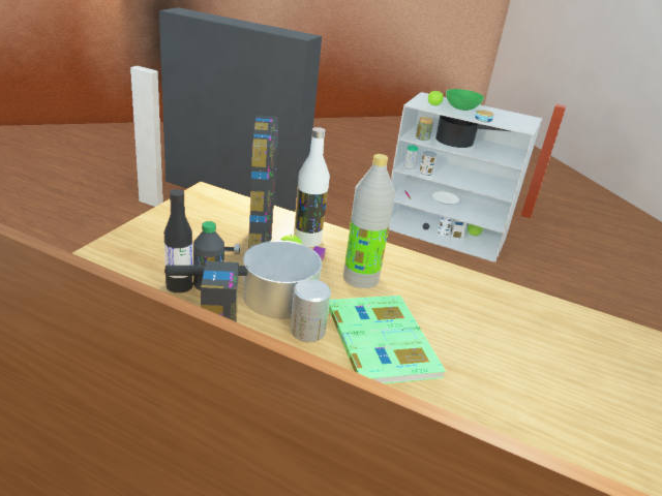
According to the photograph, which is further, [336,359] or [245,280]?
[245,280]

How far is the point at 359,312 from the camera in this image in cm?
126.9

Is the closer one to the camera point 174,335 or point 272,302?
point 174,335

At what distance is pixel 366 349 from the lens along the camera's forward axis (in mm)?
1167

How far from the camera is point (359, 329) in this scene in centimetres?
122.1

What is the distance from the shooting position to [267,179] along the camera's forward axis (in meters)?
1.266

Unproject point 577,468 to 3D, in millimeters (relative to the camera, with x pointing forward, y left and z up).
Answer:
(584, -239, -214)

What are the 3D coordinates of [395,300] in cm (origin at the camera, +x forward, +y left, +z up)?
(132.4, -14.4, -11.6)

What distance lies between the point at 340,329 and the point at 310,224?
1.174ft

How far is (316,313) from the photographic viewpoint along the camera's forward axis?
1153 millimetres

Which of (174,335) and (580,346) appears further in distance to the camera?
(580,346)

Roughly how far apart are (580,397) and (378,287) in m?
0.478

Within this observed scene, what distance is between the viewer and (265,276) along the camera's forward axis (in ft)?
4.500

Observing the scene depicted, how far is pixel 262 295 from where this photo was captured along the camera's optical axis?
1.223 m

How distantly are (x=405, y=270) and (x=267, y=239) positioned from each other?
362 mm

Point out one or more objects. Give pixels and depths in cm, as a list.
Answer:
- bottle [312, 193]: 143.9 cm
- pot [269, 267]: 136.5 cm
- box [263, 179]: 126.6 cm
- book [384, 340]: 119.8 cm

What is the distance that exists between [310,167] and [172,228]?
381mm

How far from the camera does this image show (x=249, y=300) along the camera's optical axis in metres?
1.256
